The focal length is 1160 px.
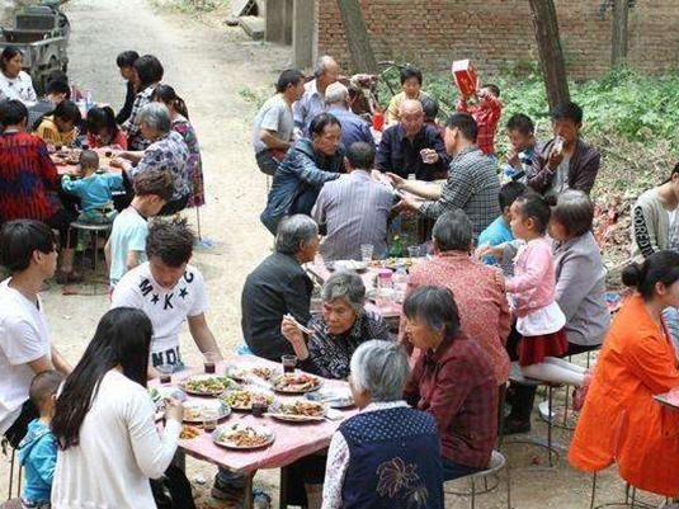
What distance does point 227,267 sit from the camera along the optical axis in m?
11.4

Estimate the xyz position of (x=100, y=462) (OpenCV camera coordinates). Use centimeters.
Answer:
(-94, 82, 454)

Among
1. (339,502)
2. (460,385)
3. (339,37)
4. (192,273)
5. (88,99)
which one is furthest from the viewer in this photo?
(339,37)

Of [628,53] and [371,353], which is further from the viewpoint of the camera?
[628,53]

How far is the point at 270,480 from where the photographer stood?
282 inches

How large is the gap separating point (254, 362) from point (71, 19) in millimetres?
23333

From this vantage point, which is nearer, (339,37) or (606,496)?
(606,496)

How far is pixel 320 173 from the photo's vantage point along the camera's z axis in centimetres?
955

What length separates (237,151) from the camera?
52.3ft

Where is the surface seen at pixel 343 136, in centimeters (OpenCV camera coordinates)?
(3, -106, 1045)

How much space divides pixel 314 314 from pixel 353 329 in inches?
34.1

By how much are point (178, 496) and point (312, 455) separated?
76 cm

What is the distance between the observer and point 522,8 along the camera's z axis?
67.4 feet

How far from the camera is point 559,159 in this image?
9015 millimetres

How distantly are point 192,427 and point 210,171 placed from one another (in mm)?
9311

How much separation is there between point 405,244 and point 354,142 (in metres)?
1.07

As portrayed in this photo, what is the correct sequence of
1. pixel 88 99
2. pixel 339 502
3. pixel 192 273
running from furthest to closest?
pixel 88 99 → pixel 192 273 → pixel 339 502

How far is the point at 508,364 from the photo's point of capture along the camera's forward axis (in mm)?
6835

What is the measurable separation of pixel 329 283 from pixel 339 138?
11.8 ft

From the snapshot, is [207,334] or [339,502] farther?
[207,334]

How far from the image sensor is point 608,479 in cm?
727

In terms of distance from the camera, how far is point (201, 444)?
555 centimetres

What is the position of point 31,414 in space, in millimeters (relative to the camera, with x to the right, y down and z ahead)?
(-1577, 818, 5930)
